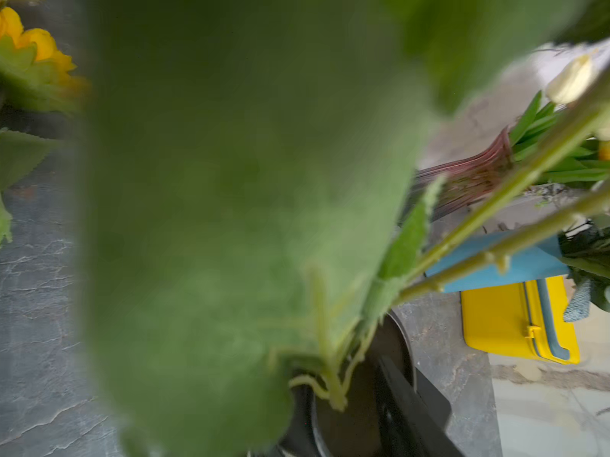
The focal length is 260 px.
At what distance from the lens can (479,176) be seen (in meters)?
0.370

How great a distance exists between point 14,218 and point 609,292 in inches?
25.87

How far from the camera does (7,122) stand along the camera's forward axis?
0.221m

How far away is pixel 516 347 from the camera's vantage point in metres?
0.468

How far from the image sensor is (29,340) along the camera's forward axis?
20.2 centimetres

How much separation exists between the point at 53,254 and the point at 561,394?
2.844ft

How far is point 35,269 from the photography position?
0.212 metres

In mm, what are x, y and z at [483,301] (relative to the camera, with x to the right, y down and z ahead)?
(374, 144, 528)

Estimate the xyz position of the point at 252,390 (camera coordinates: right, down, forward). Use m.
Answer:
(-0.014, 0.041, 0.070)

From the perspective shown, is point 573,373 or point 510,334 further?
point 573,373

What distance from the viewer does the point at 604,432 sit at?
46.9 cm

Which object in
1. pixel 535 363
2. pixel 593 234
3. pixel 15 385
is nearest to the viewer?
pixel 15 385

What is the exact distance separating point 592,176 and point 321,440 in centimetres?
37.0

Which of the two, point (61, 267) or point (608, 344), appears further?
point (608, 344)

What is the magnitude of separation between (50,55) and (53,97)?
0.094 ft

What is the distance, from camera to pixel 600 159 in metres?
0.268

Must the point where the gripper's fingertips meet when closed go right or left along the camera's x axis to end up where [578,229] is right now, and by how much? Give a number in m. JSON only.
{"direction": "right", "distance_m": 0.379}

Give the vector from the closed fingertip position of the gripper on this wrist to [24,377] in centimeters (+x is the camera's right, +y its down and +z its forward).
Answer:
(-21.1, 5.4, 10.1)

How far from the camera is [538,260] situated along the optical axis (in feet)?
1.206

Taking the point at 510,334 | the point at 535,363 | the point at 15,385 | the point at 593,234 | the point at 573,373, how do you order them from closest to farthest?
the point at 15,385
the point at 593,234
the point at 510,334
the point at 573,373
the point at 535,363

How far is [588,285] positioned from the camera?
1.099ft

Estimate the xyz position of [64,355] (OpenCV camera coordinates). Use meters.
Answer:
(-0.192, 0.095, 0.211)

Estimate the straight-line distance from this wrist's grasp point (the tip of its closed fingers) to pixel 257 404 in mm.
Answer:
30

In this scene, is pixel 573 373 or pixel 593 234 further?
pixel 573 373

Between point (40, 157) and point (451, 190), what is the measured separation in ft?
1.634

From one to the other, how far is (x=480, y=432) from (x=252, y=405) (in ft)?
2.156

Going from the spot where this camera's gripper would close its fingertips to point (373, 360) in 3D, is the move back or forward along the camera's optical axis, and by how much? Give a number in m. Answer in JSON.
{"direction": "forward", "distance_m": 0.034}
